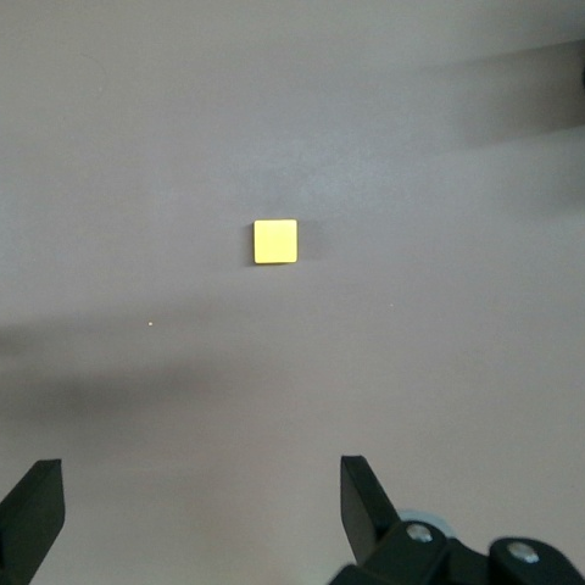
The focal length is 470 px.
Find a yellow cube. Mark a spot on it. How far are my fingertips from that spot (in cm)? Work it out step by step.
Where the fingertips would meet: pixel (202, 466), depth: about 16.4 cm
Yellow cube: pixel (274, 234), depth: about 55.7 cm
Forward = object depth - fingertip depth = 55.7 - 16.4 = 39.3 cm
Right of the fingertips: about 6.0 cm
Down from the fingertips: about -13.0 cm
Straight-line distance = sqrt(forward^2 + right^2 + down^2) = sqrt(39.3^2 + 6.0^2 + (-13.0)^2) = 41.8 cm
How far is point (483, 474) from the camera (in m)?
0.63
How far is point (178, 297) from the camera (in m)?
0.61
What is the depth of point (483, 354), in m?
0.61
